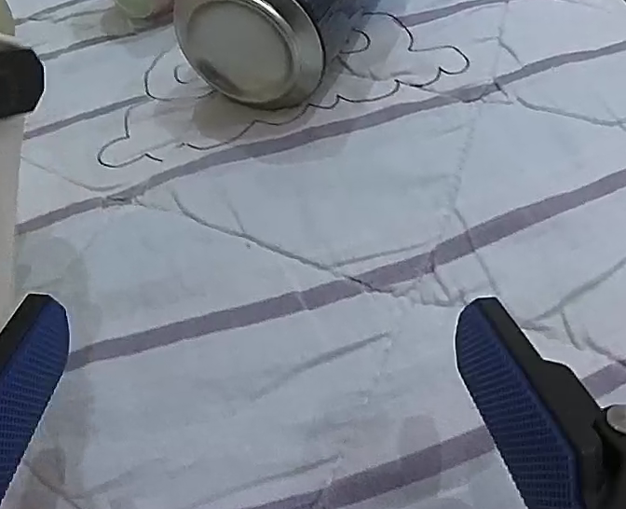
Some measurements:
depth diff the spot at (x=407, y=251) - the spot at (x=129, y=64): -3.3 inches
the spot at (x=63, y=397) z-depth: 6.0 inches
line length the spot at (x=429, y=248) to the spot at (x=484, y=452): 2.6 inches
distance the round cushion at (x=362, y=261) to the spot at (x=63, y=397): 3.8 inches
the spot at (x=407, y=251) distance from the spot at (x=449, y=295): 0.8 inches
